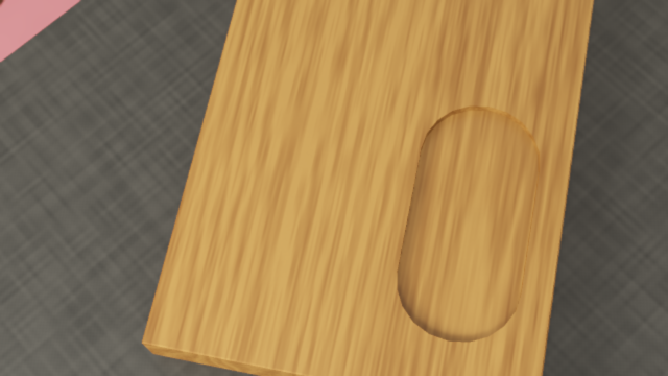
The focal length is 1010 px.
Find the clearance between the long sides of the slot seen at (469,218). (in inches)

1.7

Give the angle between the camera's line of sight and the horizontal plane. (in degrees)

69

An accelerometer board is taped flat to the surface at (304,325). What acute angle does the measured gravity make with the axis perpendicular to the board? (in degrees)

0

